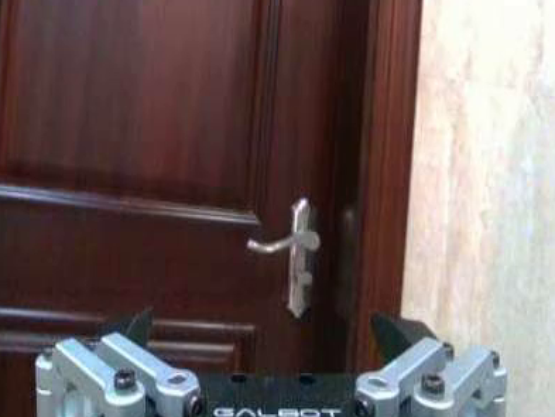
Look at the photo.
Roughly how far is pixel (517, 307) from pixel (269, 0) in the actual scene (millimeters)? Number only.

534

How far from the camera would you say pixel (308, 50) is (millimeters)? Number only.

751

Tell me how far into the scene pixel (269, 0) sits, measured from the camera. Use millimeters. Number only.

732

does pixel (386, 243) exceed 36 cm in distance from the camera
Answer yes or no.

yes

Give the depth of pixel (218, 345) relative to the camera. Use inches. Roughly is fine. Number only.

29

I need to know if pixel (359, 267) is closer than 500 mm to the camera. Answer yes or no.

no

